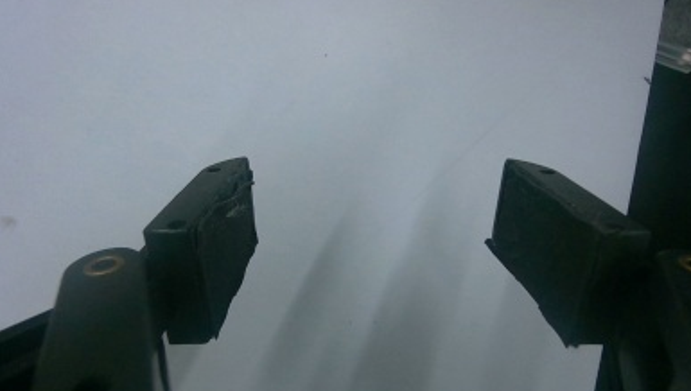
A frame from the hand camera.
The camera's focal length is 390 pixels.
* **depth separation the point at x=205, y=183 to the point at x=112, y=230 (cm):** 4.7
* **camera-to-point at x=20, y=304 distance (cm):** 12.3
* **the point at x=293, y=234 observed depth (cm):** 13.7
* **line length the point at x=20, y=304 to the point at x=532, y=280 (cm):** 15.0
* **distance camera to the point at x=532, y=280 (cm):** 8.9
* **the point at x=630, y=164 distance to camera (cm):** 15.4
* **camera range to the point at x=390, y=382 (cm):** 11.4
* **the point at x=112, y=230 → the point at x=293, y=234 length (cm):** 6.3
